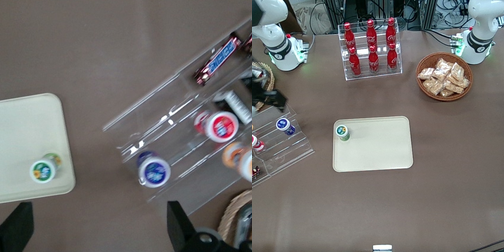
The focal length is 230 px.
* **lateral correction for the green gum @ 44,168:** 15 centimeters left
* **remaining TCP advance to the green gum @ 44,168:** 35 centimeters
